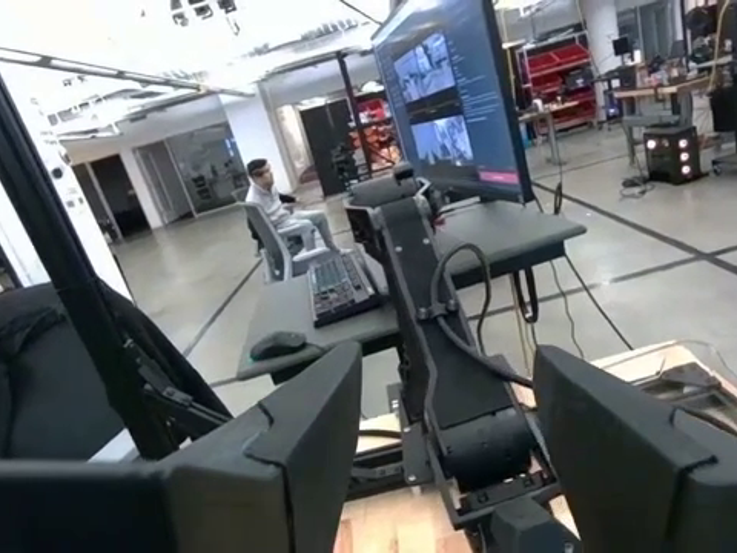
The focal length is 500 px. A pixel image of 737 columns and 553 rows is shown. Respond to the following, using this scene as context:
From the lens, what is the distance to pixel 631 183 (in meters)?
4.628

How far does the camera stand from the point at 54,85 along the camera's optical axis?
4669mm

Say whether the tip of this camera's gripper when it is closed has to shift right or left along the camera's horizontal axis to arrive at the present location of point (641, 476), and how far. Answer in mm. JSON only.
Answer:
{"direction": "right", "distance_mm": 19}

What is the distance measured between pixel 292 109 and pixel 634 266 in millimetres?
3591

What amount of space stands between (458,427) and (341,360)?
262mm

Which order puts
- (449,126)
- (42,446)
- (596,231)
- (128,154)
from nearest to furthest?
(449,126), (42,446), (596,231), (128,154)

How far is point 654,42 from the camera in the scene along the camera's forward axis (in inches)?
184.57

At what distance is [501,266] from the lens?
1084 mm

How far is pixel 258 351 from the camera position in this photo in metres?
1.085

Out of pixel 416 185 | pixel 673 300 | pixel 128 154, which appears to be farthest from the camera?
pixel 128 154

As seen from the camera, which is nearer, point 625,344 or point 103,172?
point 625,344

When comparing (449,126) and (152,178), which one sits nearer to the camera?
(449,126)

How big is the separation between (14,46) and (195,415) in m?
4.323

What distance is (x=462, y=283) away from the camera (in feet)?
3.599

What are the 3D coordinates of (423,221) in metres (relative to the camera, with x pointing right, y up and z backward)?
(0.046, 0.045, -0.413)

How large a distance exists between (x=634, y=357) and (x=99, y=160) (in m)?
5.505

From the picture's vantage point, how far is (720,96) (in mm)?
4495

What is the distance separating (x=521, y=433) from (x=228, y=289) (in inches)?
175.29

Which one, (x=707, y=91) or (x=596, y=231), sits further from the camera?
(x=707, y=91)

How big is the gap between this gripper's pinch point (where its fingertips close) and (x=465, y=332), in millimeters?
268

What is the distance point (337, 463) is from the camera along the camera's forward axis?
8.3 centimetres

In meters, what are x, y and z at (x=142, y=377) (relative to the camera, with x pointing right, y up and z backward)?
(-0.271, -0.121, -0.615)

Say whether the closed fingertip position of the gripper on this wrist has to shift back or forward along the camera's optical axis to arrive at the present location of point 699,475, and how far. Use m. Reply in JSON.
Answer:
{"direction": "back", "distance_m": 0.054}

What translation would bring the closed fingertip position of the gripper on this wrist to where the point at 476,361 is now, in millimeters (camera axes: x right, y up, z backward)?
(61, -43, -250)

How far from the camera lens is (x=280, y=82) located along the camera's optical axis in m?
5.042

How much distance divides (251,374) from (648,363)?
74.1 centimetres

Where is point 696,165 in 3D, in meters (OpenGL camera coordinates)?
(3.014, 1.023, -4.349)
